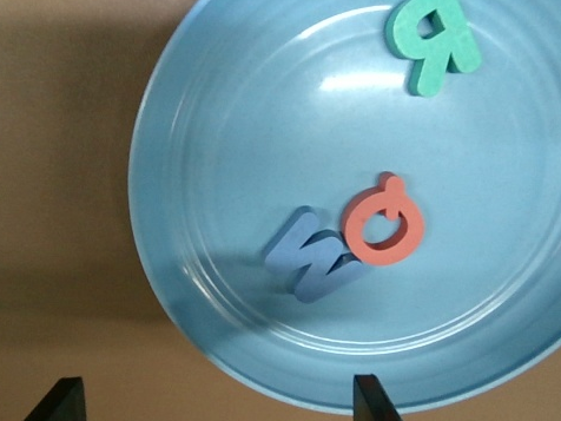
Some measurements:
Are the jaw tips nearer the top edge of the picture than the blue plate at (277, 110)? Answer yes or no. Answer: no
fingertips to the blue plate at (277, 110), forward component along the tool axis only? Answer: approximately 22 millimeters
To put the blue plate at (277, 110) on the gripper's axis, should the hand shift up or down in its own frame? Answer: up
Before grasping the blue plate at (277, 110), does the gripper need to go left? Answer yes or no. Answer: no
